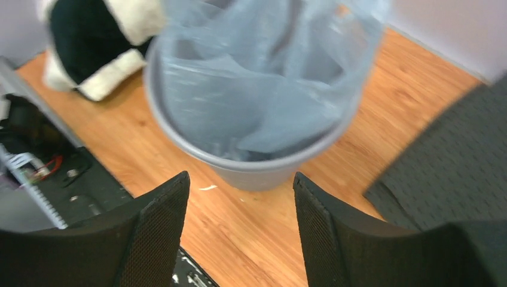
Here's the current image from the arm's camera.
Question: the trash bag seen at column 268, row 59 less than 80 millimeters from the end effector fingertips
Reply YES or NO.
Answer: NO

